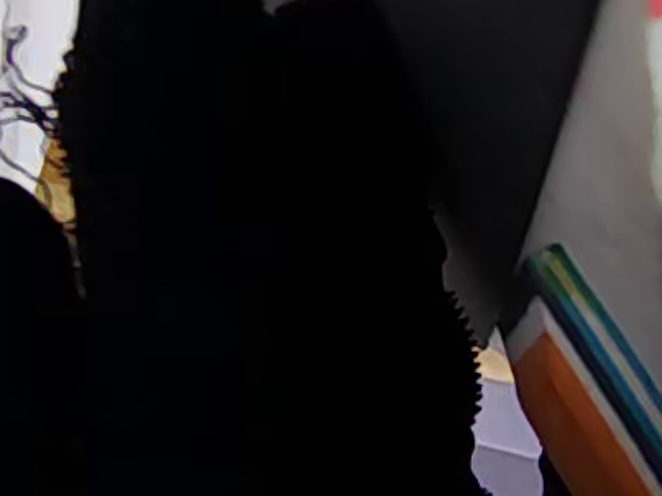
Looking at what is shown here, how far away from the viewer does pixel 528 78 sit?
7.8 centimetres

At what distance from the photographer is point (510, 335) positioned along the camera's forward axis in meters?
0.099

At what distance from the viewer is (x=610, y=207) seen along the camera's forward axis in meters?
0.077

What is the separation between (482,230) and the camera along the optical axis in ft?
0.323

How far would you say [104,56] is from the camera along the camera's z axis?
0.295ft

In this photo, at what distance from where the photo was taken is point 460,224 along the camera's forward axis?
4.06 inches

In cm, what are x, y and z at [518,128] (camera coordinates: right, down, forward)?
(1.8, -1.1, 8.4)

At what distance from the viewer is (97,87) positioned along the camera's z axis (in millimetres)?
90

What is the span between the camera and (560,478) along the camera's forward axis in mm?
100

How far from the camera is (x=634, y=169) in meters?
0.071
